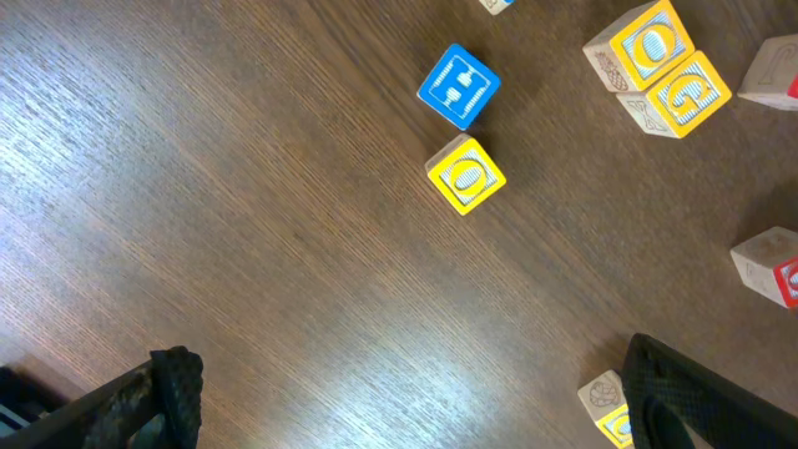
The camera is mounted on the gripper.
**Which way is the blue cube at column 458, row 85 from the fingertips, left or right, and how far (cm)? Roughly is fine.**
right: 3cm

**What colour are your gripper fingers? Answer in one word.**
Black

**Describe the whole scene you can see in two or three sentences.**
Several small wooden letter blocks are scattered over a wood-grain surface, mostly towards the right side of the view. Their visible faces are coloured yellow, blue or red. Dark gripper fingers reach in from the lower left and lower right.

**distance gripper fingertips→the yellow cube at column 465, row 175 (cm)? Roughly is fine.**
roughly 13cm

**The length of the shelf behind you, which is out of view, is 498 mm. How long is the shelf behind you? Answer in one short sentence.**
The shelf is 498 mm long.

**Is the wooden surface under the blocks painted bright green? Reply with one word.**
Brown

